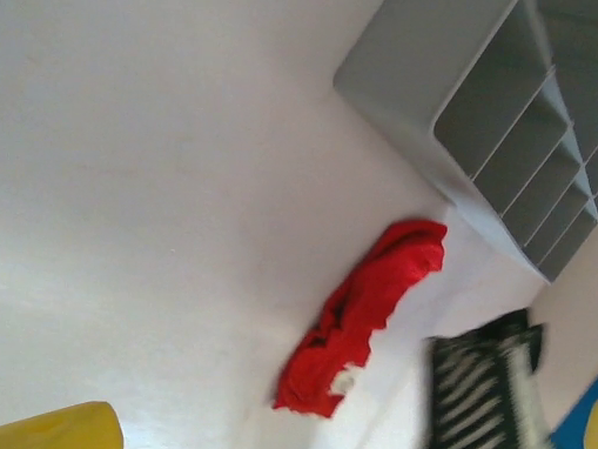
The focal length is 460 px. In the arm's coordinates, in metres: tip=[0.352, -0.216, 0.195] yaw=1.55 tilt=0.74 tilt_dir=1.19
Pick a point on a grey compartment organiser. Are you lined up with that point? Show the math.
Grey compartment organiser: pixel (521, 101)
Where the gripper would land if lowered straight down: (85, 142)
Offset right in the image ~ 0.208 m
Offset up in the image ~ -0.016 m, ignoring height (the point only appears above the landing spot because of the viewpoint)
Image right, in the arm's axes = (cos(yaw), sin(yaw)) = (cos(1.55), sin(1.55)) = (0.021, 1.000)
Image up, in the arm's axes = (-sin(yaw), cos(yaw)) = (-1.000, 0.021)
Move = offset right * image right + offset up * image up = 0.208 * (0.021, 1.000) + (-0.016) * (-1.000, 0.021) = (0.020, 0.208) m
Target = tip + move = (0.352, -0.216) + (0.020, 0.208) = (0.372, -0.008) m
Length of the move = sqrt(0.020**2 + 0.208**2) = 0.209 m
Lined up (within 0.02 m)? 0.209 >= 0.02, so no
